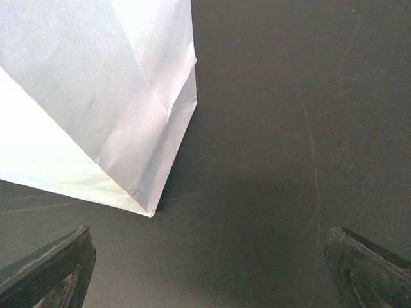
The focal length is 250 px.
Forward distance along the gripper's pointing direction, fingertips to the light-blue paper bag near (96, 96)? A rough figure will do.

3 cm

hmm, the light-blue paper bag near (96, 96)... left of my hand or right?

left

